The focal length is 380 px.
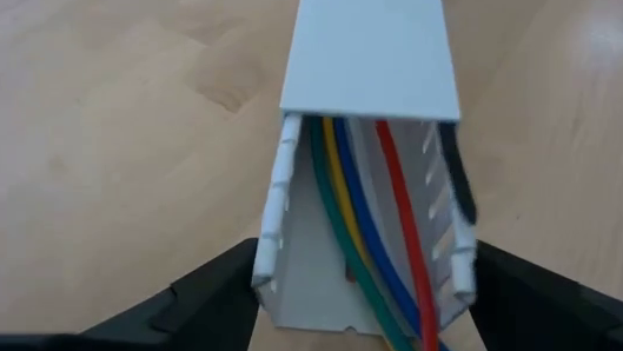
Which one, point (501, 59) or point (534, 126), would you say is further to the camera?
point (501, 59)

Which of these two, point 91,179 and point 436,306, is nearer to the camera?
point 436,306

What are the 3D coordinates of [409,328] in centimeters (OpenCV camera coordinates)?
(2.9, 4.4, 10.8)

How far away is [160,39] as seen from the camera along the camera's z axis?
0.20m

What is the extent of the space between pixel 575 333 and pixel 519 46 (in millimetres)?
169

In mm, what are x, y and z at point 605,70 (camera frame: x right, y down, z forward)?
(143, -51, 179)

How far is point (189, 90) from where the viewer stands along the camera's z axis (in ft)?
0.57

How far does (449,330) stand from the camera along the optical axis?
11.2cm

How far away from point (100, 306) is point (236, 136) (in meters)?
0.08

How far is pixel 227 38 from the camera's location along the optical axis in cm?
19.5

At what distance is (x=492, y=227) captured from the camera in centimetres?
13.2

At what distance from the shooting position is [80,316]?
0.388 ft

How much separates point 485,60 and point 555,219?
0.09 m

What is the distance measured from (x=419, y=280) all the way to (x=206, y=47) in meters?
0.15

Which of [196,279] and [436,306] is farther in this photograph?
[436,306]

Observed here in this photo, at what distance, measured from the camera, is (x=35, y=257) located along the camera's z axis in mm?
129

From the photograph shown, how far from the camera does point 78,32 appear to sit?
198mm
